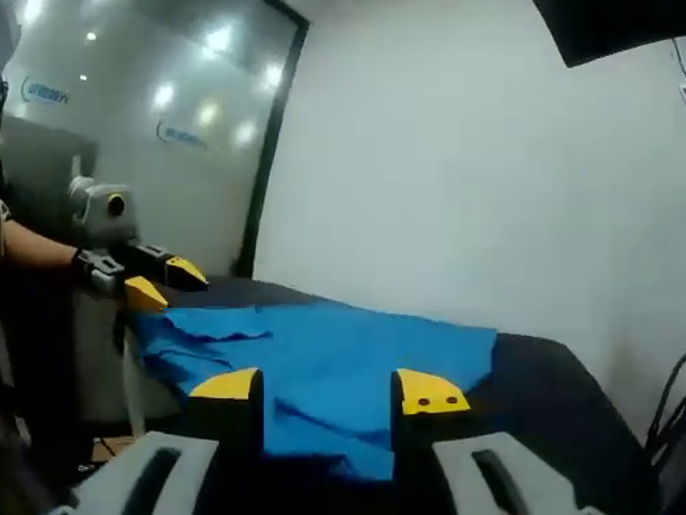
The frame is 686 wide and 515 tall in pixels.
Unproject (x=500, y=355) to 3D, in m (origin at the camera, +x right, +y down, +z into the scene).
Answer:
(0.291, 0.182, 0.435)

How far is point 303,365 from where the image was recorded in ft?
0.993

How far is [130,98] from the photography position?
0.703m

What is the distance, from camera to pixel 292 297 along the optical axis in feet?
2.804

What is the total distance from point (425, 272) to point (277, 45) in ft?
4.648

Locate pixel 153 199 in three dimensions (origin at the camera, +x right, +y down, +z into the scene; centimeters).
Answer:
(-73.2, -21.5, 88.8)

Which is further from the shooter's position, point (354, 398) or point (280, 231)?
point (280, 231)

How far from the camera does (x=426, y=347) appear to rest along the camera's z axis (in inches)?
17.43

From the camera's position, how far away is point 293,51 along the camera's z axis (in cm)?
127.6

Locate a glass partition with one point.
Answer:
(134, 125)

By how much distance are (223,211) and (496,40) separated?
1.342 m

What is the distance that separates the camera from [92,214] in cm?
20.3

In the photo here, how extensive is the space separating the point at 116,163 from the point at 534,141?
1395 millimetres

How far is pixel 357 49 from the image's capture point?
3.420 ft

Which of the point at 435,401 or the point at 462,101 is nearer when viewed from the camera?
the point at 435,401

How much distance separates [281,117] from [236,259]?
75.3 centimetres

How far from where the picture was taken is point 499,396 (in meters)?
0.264

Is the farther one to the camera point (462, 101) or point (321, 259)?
point (321, 259)
